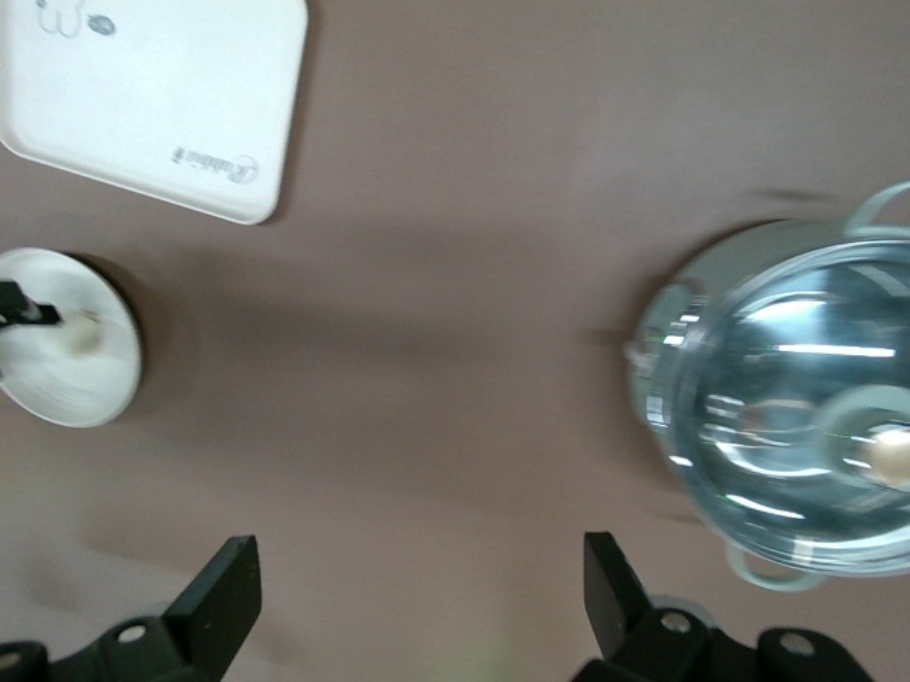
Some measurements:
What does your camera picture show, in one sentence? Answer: It shows a lidded pot, a white tray-like item and a round white object on a brownish surface, with black gripper fingers at the bottom.
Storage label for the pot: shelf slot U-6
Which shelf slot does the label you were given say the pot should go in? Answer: The pot should go in shelf slot U-6.
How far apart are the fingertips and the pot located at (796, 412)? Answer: 39.4 cm.
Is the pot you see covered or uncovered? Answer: Covered with a clear lid
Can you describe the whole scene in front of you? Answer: I see a brownish surface with a pale grey-green pot under a clear lid on the right. On the left are a white rounded-corner tray or board with small printed markings and a round white object with a black piece over it. Two black gripper fingers reach in from the bottom edge.
